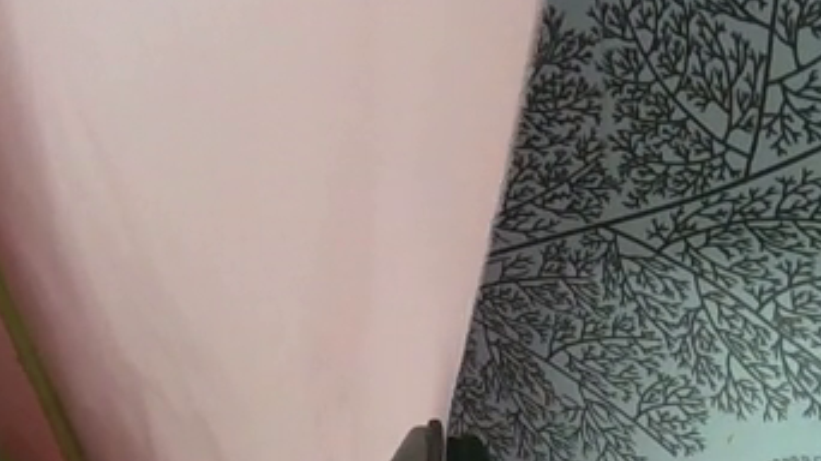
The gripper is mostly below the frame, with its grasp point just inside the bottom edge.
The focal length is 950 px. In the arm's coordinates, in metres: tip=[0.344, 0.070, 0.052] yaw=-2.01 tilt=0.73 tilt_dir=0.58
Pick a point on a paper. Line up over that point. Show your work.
Paper: at (212, 118)
Going straight down, the gripper lands at: (573, 352)
Offset right in the image ≈ -0.082 m
Offset up in the image ≈ 0.032 m
Image right, in the arm's axes = (cos(yaw), sin(yaw)) = (cos(-2.01), sin(-2.01)) = (-0.425, -0.905)
Image up, in the arm's axes = (-sin(yaw), cos(yaw)) = (0.905, -0.425)
Move = offset right × image right + offset up × image up = -0.082 × (-0.425, -0.905) + 0.032 × (0.905, -0.425) = (0.064, 0.061) m
New position = tip + move = (0.344, 0.070) + (0.064, 0.061) = (0.408, 0.131) m
Distance to move = √(0.064² + 0.061²) = 0.088 m
Lined up before the move (within 0.02 m)? 0.088 ≥ 0.02, so no
